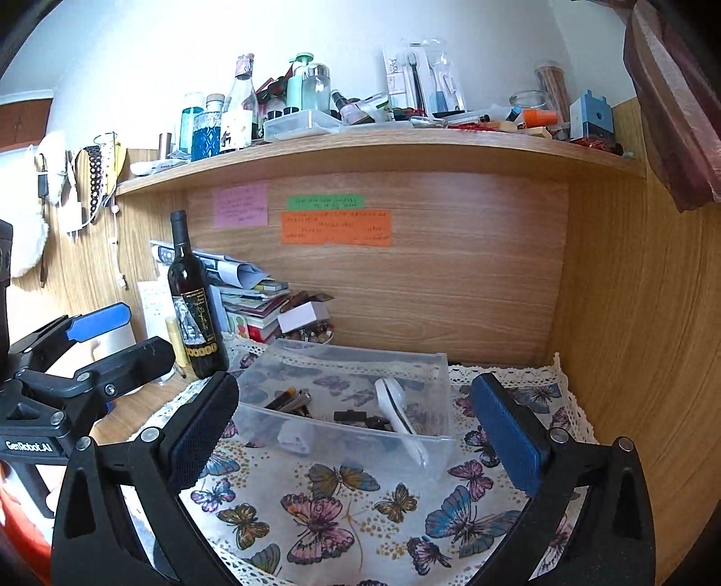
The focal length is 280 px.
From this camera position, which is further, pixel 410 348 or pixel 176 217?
pixel 410 348

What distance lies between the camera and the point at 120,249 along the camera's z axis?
0.384m

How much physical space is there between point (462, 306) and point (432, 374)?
0.131 meters

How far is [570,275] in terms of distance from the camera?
351mm

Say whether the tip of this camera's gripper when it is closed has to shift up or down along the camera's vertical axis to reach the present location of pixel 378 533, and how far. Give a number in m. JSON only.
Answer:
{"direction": "down", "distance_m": 0.183}

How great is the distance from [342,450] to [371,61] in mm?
604

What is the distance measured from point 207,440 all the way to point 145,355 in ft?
0.174

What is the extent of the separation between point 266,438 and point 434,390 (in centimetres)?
25.5

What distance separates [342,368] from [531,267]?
368mm

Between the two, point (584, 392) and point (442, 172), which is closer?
point (584, 392)

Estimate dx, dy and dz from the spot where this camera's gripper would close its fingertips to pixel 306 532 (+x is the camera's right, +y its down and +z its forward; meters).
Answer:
(-0.046, 0.183, 0.061)

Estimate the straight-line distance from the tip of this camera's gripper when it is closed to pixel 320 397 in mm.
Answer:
291

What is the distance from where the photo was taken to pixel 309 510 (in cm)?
21.7

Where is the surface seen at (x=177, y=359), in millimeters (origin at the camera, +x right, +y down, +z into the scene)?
(-345, 119, 459)

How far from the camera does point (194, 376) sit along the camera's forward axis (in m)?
0.441

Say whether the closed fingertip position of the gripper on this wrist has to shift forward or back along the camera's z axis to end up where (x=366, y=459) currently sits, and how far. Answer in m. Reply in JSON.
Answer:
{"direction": "forward", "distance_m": 0.132}

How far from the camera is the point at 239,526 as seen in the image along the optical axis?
0.612 ft

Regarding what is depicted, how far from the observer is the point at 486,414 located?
9.0 cm

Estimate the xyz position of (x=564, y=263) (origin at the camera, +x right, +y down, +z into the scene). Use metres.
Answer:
(0.362, -0.060, 0.375)

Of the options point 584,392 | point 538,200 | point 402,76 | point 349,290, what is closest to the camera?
point 584,392

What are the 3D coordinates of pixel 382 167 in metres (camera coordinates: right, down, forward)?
(0.042, -0.193, 0.378)

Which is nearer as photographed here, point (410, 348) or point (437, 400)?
point (437, 400)

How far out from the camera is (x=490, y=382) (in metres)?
0.095

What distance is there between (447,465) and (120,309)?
357mm

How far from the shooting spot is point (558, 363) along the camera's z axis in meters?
0.334

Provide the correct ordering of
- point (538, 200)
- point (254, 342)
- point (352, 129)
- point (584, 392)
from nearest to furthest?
point (352, 129), point (584, 392), point (538, 200), point (254, 342)

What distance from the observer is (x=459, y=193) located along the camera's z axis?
0.402 meters
